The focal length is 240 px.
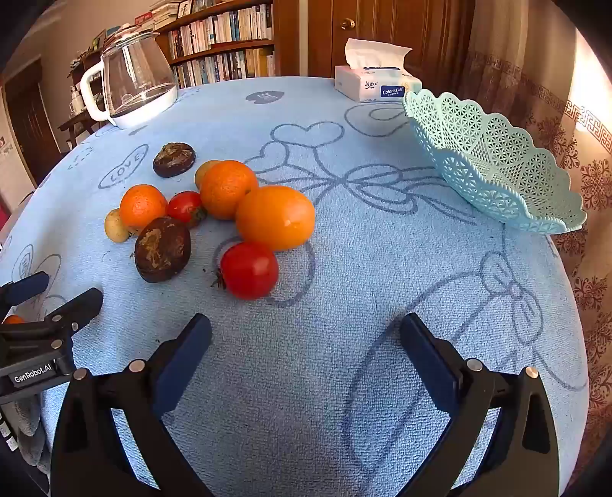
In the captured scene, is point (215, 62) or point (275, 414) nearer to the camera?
point (275, 414)

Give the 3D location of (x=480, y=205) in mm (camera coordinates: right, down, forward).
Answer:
(128, -32, 132)

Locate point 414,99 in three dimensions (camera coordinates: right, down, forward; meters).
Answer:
(0.112, -0.153, 0.184)

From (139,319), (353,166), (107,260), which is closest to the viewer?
(139,319)

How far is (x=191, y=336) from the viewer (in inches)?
3.30

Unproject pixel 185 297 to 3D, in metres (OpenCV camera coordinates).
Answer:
(-0.066, 0.026, 0.118)

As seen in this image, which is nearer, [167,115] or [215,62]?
[167,115]

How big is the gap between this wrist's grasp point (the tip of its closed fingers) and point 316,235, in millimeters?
48

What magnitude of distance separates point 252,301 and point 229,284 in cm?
1.7

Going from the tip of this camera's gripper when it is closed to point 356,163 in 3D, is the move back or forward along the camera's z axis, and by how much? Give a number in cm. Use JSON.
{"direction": "forward", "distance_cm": 6.1}

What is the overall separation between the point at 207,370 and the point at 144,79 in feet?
1.53

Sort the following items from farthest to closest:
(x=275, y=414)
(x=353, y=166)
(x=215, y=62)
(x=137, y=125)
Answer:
(x=215, y=62), (x=137, y=125), (x=353, y=166), (x=275, y=414)

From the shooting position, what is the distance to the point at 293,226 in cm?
11.8

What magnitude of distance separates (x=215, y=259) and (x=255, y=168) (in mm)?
93

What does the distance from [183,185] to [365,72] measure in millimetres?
300

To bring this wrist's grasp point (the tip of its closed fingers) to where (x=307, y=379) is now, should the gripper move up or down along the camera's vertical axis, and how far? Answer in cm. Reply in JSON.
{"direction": "down", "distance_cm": 2.1}

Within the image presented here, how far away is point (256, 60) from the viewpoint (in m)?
0.85

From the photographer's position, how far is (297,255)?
134 mm

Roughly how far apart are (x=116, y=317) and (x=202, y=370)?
70 millimetres

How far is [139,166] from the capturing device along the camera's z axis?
0.673 feet

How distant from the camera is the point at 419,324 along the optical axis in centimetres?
9.2

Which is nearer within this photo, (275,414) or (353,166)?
(275,414)

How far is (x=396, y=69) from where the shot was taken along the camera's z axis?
0.28 meters

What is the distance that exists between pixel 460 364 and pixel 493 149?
28.4 cm

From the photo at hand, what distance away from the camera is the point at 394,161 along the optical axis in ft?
0.64

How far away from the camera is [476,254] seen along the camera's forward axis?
0.440 ft

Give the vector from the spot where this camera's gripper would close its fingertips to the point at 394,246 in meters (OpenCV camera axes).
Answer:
(0.055, -0.039, 0.009)
